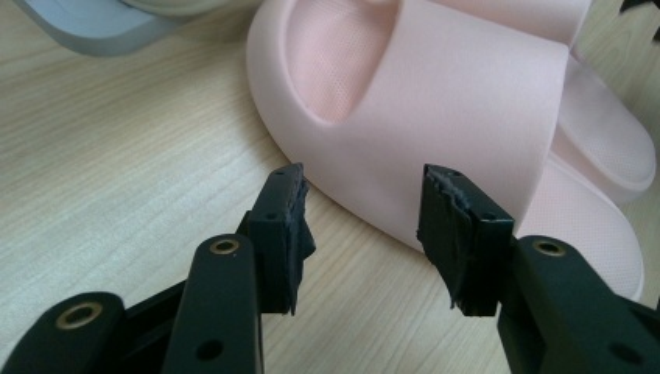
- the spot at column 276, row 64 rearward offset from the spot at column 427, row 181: 5 cm
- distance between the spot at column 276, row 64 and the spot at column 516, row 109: 10 cm
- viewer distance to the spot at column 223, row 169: 16 cm
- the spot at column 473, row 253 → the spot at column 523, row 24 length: 16 cm
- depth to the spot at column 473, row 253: 8 cm
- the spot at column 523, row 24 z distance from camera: 18 cm
